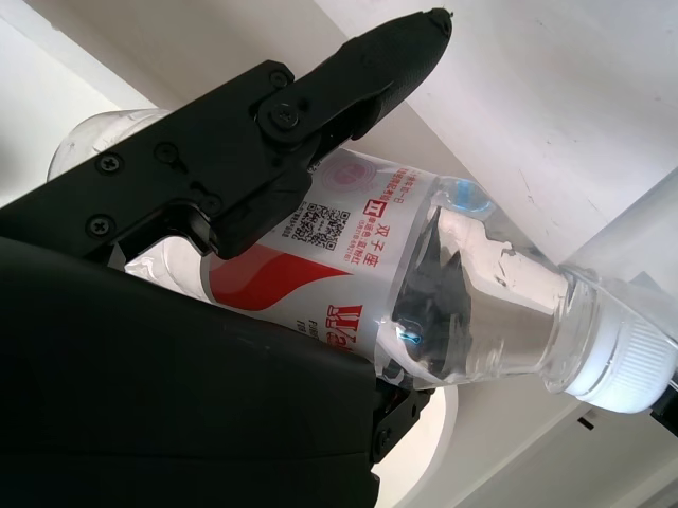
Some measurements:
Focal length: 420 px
is the spot at pixel (127,210) closer than 5 inches to the camera
[A] No
[B] Yes
[B]
How far away from the viewer does the spot at pixel (138,153) sit?
[A] 6.3 inches
[B] 0.6 inches
[C] 2.8 inches
[D] 1.3 inches
[C]
Please estimate how far the spot at pixel (127,210) lies from the spot at pixel (125,223).
0.1 inches
For this image, determine the depth of the spot at pixel (93,183).
[A] 2.7 inches
[B] 1.3 inches
[A]
